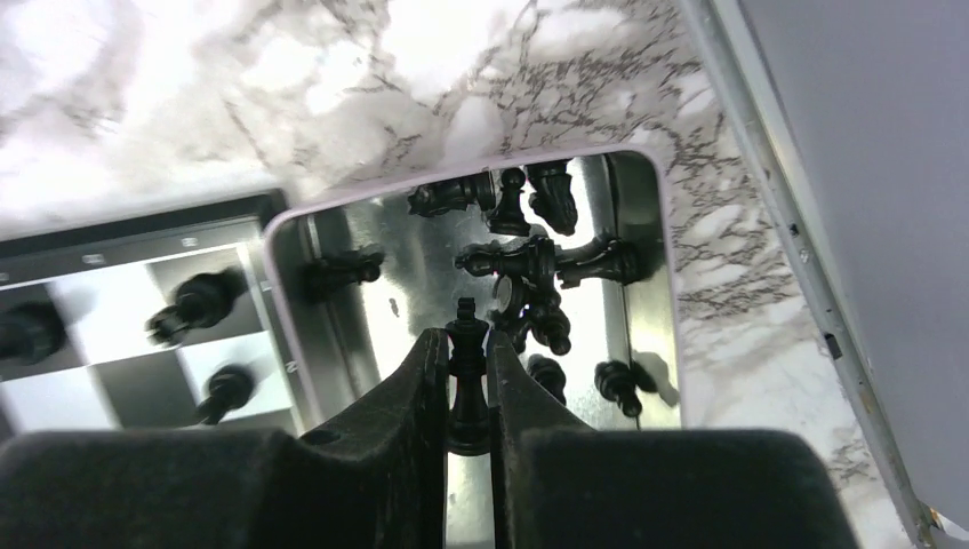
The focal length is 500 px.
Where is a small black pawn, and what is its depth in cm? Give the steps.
Location: (506, 220)
Edge pixels: (508, 169), (508, 235)
Size in pixels = 235 − 169 = 66 px
True size ≈ 2.3 cm
Distance from the camera = focal length × true size ÷ size in pixels = 500 × 2.3 ÷ 66 = 17.4 cm
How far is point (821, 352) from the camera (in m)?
0.22
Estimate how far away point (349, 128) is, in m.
0.17
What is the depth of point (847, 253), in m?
0.25
